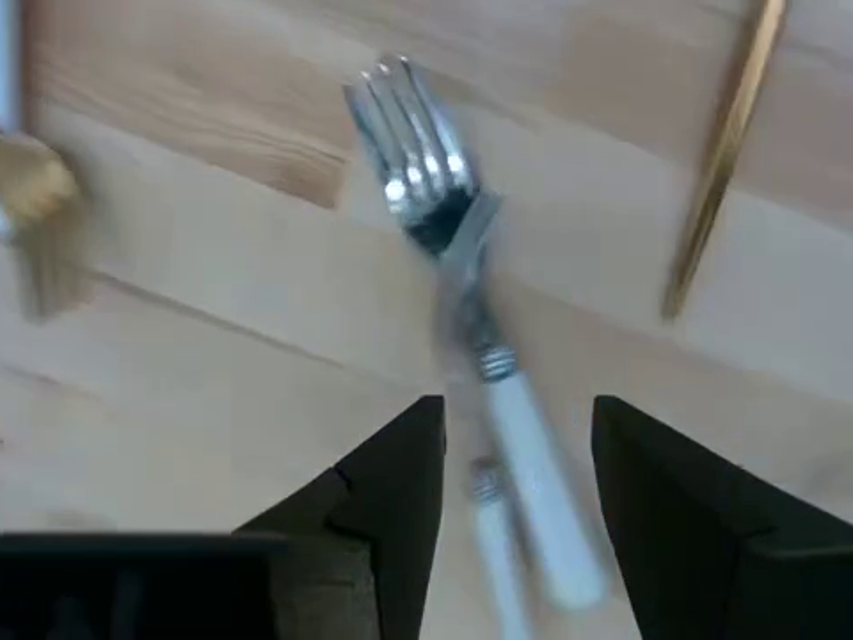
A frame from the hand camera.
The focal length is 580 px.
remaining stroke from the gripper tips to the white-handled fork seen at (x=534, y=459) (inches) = 2.1
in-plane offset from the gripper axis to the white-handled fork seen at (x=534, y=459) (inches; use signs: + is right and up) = (0.3, -1.7)
